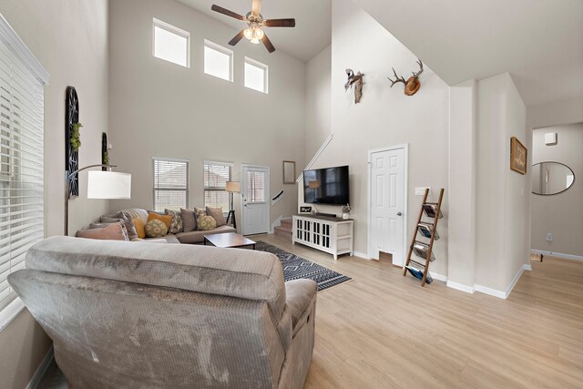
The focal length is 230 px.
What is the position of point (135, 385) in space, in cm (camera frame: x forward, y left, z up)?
(103, 71, -86)

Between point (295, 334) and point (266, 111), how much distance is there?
648cm

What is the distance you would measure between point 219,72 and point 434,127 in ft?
17.6

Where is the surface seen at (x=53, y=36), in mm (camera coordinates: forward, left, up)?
(1778, 1858, 1229)

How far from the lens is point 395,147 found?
12.0 feet

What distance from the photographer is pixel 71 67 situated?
88.9 inches

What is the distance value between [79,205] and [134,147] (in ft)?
9.16

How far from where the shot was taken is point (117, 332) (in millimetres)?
923

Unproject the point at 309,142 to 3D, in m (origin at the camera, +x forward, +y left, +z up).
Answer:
(7.50, -0.58, 1.71)

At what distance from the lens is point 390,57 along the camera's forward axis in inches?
149

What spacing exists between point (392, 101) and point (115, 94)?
5.35 m

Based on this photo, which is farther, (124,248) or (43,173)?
(43,173)

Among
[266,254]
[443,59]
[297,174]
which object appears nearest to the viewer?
[266,254]

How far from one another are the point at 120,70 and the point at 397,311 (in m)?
6.40

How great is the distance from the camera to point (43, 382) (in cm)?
143

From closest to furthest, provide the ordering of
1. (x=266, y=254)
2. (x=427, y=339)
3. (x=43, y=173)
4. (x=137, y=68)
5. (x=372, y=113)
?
1. (x=266, y=254)
2. (x=43, y=173)
3. (x=427, y=339)
4. (x=372, y=113)
5. (x=137, y=68)

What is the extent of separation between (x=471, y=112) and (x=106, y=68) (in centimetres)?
601

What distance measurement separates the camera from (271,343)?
2.65 feet

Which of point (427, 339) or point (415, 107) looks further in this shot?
point (415, 107)

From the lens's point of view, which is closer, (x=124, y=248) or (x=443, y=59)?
(x=124, y=248)

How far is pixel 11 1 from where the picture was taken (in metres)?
1.21

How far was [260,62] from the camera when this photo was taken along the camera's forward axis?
664 cm

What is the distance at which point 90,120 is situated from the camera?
123 inches
